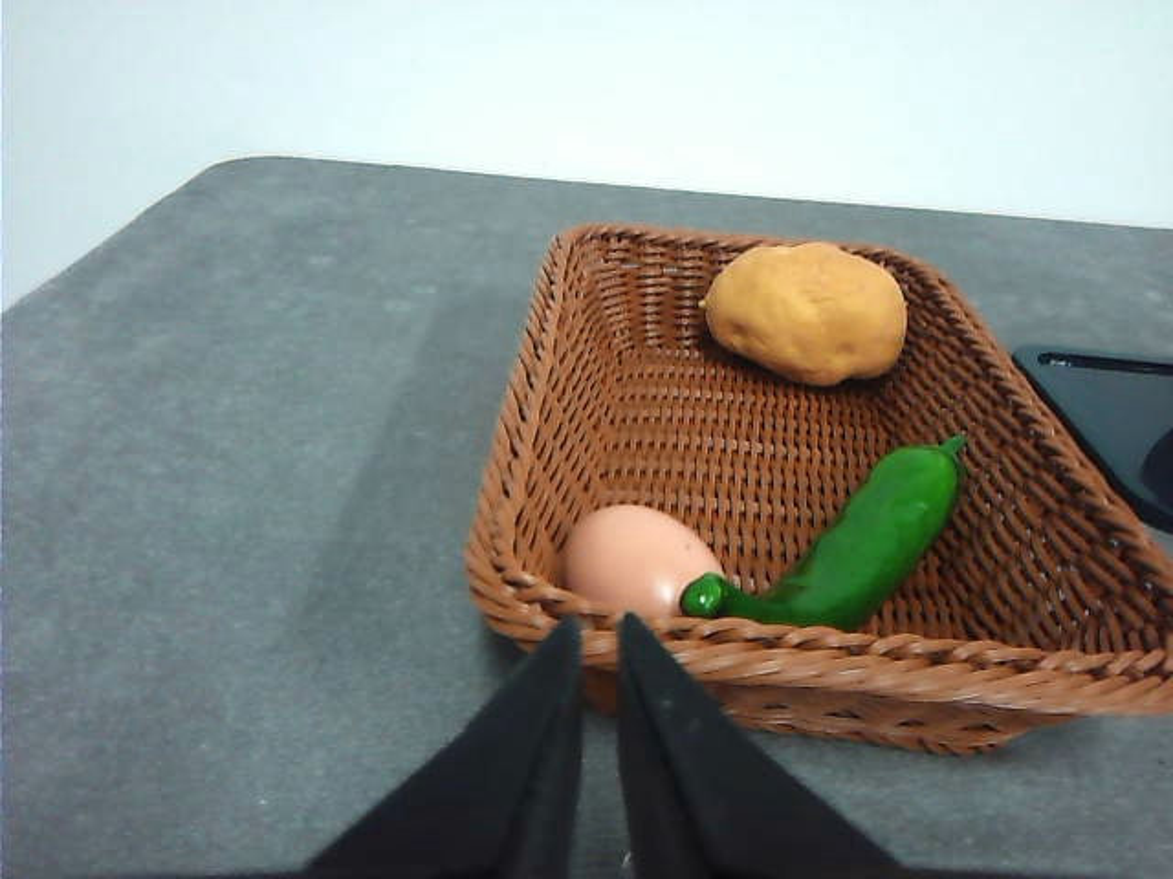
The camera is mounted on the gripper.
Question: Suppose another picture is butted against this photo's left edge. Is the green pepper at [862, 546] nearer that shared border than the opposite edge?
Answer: No.

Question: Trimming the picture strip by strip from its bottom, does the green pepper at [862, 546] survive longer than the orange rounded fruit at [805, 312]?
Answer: No.

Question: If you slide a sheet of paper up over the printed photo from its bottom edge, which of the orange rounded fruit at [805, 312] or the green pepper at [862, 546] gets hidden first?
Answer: The green pepper.

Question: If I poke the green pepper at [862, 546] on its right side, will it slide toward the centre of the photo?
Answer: Yes.

